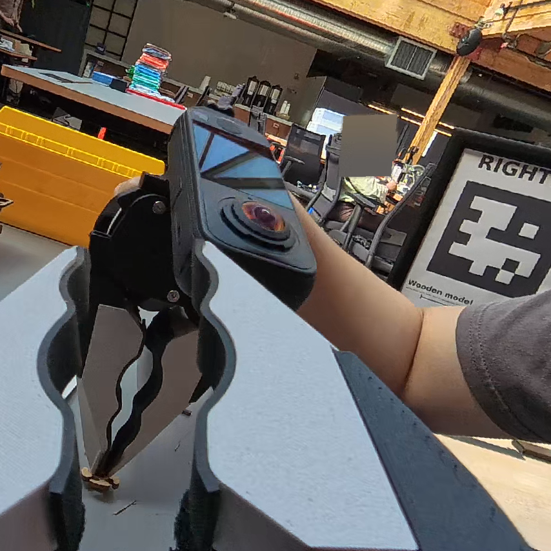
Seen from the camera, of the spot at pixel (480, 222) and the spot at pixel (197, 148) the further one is the spot at pixel (480, 222).
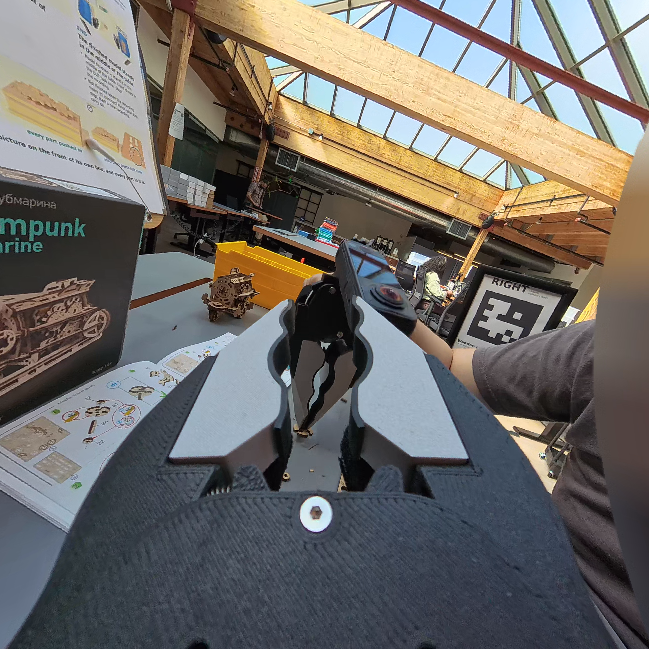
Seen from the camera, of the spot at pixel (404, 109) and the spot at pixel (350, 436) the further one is the spot at pixel (404, 109).
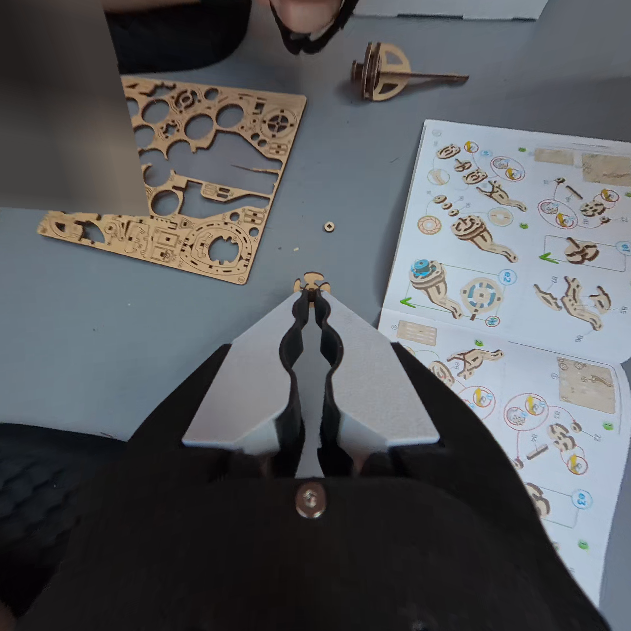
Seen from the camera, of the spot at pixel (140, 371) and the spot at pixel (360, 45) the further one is the spot at pixel (360, 45).
